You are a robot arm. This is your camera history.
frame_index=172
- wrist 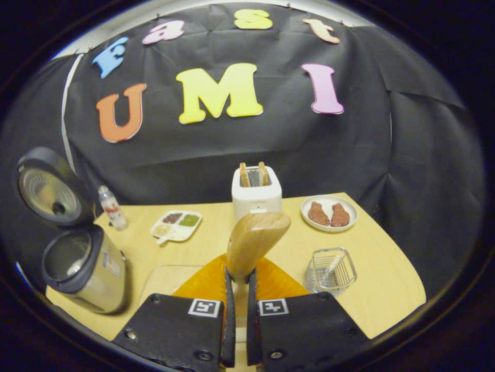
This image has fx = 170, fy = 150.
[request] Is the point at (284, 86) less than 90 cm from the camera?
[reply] yes
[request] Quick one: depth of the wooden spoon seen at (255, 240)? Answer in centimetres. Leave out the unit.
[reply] 8.6
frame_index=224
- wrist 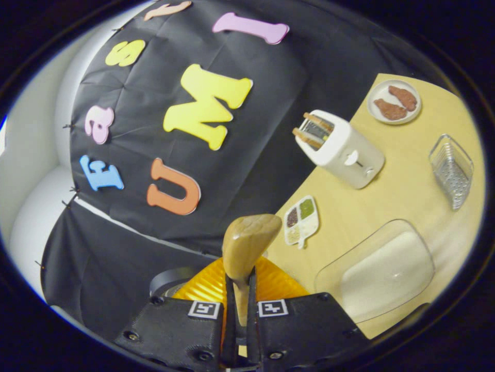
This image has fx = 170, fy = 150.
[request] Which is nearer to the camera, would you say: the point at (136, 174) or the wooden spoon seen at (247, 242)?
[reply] wooden spoon seen at (247, 242)
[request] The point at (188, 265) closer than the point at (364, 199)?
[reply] no
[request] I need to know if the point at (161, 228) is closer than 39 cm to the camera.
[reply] no
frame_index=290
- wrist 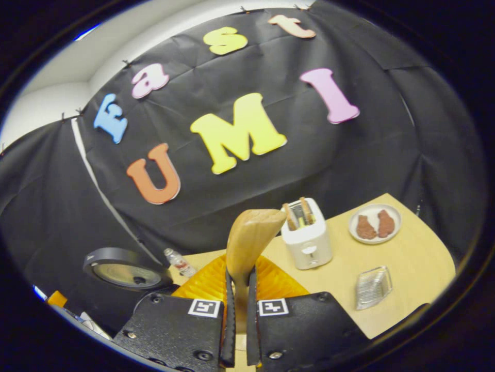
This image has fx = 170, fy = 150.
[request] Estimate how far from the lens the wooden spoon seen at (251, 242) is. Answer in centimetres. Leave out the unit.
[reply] 9.4
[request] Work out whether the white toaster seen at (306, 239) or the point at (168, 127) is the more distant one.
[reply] point at (168, 127)
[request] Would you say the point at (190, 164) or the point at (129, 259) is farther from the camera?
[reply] point at (190, 164)
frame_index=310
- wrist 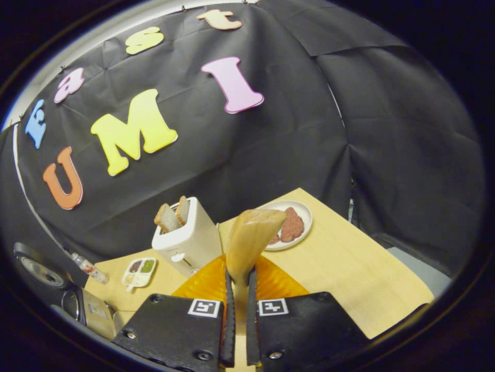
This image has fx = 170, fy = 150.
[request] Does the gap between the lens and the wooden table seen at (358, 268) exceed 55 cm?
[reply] no
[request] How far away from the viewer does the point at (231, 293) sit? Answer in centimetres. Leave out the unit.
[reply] 7.8
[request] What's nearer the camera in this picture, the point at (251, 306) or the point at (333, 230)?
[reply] point at (251, 306)
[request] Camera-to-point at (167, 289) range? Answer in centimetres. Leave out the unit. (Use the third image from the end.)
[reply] 25.3
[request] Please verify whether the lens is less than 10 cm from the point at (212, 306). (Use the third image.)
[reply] yes
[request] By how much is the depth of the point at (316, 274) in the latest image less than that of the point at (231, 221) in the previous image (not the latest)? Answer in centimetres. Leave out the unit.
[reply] 50.9
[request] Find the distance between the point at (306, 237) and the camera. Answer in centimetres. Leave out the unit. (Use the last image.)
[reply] 39.3
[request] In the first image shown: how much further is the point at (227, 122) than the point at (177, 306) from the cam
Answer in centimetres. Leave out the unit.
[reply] 58.9
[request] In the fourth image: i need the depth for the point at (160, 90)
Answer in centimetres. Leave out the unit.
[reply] 50.9
